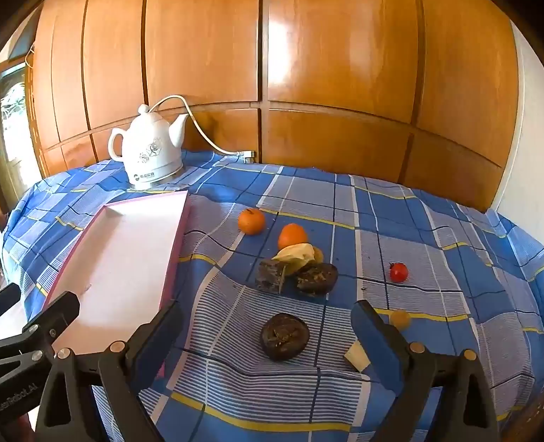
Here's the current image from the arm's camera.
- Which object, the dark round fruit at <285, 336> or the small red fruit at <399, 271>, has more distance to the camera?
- Farther: the small red fruit
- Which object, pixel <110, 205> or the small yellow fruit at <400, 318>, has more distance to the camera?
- Farther: pixel <110, 205>
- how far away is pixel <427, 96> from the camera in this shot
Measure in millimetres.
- Close to 366 millimetres.
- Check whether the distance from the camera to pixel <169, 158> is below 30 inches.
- Yes
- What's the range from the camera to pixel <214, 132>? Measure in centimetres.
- Depth: 56.3 centimetres.
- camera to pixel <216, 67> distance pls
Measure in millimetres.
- Depth: 451 millimetres.
